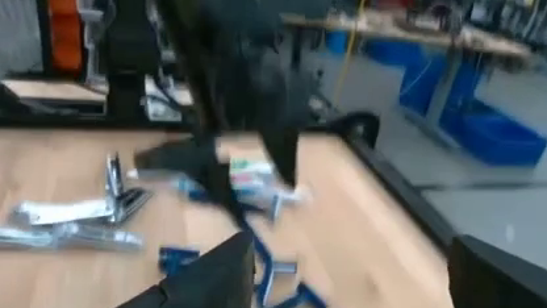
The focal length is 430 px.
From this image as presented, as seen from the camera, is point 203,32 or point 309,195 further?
point 309,195

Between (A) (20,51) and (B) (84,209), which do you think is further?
(A) (20,51)

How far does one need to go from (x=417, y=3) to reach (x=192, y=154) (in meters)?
2.959

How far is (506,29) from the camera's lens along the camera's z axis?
15.840 ft

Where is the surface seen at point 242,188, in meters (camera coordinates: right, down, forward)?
(-0.040, 0.047, 0.568)

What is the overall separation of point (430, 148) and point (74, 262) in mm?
2833

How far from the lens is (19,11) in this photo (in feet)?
8.201

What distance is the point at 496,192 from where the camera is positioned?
2.484m

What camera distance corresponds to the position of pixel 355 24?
2383 mm

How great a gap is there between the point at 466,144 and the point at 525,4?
9.798 ft

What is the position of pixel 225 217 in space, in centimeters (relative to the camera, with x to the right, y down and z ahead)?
(-5.7, 7.7, 51.4)

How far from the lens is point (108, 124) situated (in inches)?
26.04

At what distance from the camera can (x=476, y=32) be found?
297.1 cm

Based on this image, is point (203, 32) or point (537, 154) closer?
point (203, 32)

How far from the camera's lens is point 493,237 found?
80.69 inches

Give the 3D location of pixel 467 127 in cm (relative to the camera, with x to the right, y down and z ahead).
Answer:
(140.0, -19.5, 296.5)

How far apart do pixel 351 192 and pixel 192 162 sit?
338 mm

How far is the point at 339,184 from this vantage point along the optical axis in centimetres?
62.4

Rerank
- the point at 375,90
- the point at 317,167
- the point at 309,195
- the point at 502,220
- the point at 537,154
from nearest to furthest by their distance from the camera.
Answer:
the point at 309,195 → the point at 317,167 → the point at 502,220 → the point at 537,154 → the point at 375,90

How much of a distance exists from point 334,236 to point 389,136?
2.621 metres

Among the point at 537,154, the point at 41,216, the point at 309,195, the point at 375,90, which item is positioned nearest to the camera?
the point at 41,216

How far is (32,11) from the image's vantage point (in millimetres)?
2518

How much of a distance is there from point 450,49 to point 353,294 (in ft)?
9.382
